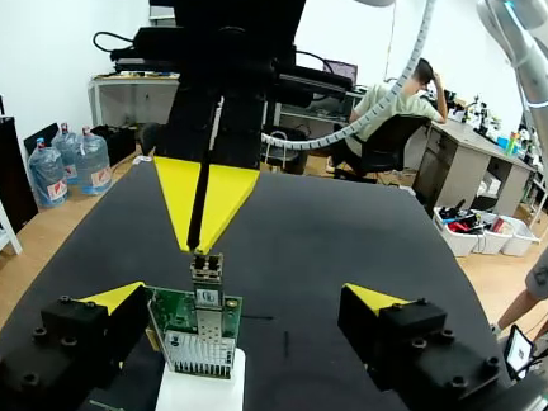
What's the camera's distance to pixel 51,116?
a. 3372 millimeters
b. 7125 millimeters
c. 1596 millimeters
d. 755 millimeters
c. 1596 millimeters
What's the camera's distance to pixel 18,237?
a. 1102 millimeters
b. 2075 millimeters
a. 1102 millimeters
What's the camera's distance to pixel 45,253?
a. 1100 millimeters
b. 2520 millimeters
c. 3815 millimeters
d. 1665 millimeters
a. 1100 millimeters
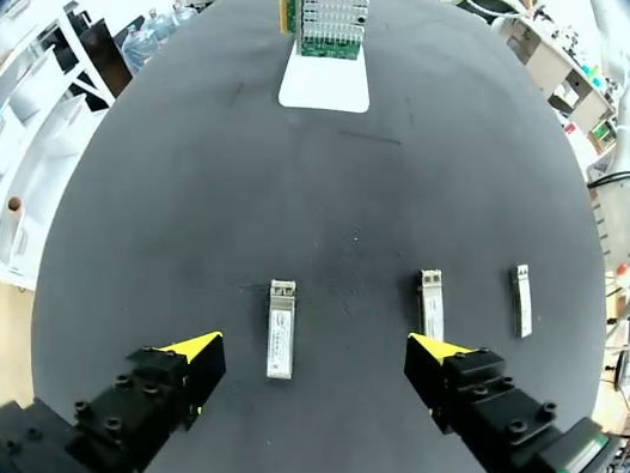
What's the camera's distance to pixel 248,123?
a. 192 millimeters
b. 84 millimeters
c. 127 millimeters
a. 192 millimeters
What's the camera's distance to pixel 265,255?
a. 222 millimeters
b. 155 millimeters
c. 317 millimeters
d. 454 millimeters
b. 155 millimeters
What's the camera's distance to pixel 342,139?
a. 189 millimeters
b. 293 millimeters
a. 189 millimeters
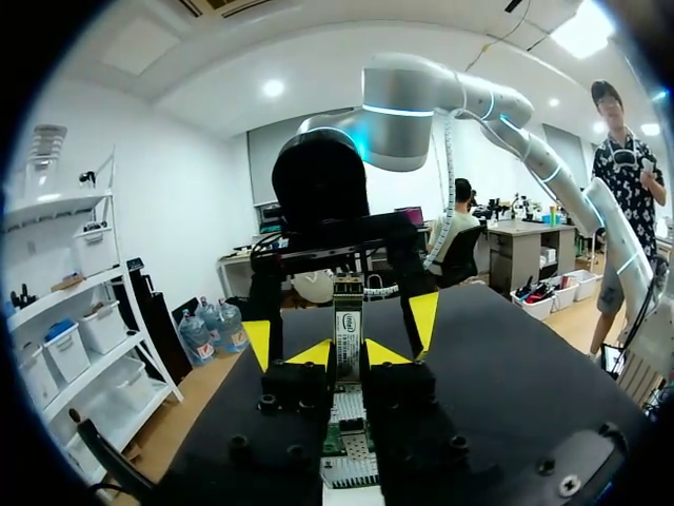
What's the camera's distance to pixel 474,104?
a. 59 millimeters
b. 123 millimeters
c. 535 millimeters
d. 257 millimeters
d. 257 millimeters
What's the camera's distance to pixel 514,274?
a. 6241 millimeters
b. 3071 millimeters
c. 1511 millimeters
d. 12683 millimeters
c. 1511 millimeters
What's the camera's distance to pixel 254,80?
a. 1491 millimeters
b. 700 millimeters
a. 1491 millimeters
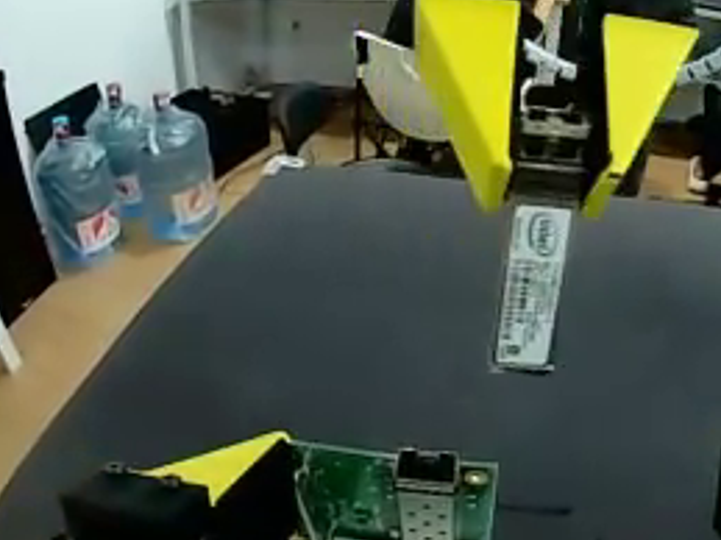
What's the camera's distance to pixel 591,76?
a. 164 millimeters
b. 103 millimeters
b. 103 millimeters
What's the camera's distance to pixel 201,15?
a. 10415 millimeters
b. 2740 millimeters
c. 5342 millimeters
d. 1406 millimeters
b. 2740 millimeters
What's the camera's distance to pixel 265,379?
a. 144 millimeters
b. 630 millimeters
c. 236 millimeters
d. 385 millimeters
d. 385 millimeters
